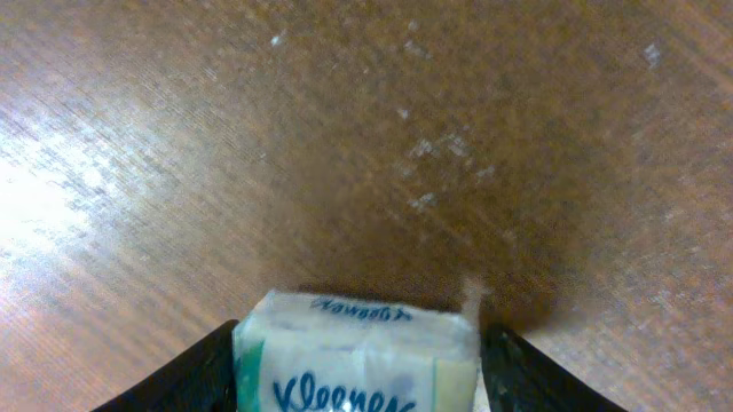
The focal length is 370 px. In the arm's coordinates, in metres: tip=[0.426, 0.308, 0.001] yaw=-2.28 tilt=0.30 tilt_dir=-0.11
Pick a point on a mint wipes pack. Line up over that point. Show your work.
Mint wipes pack: at (337, 354)
Spot straight below the gripper: (362, 341)
Offset right in the image ≈ -0.001 m
Offset up in the image ≈ 0.009 m, after correcting for the viewing angle (in raw pixels, the point is below the landing spot)
Image right, in the arm's axes = (cos(yaw), sin(yaw)) = (cos(-2.28), sin(-2.28)) = (-0.651, -0.759)
Image up, in the arm's axes = (-sin(yaw), cos(yaw)) = (0.759, -0.651)
Move = offset right · image right + offset up · image up = -0.001 · (-0.651, -0.759) + 0.009 · (0.759, -0.651) = (0.007, -0.005) m
Target = tip + move = (0.426, 0.308) + (0.007, -0.005) = (0.433, 0.303) m
Length of the move = √(0.007² + (-0.005)²) = 0.009 m
Lined up before moving (within 0.02 m)? 0.009 < 0.02, so yes
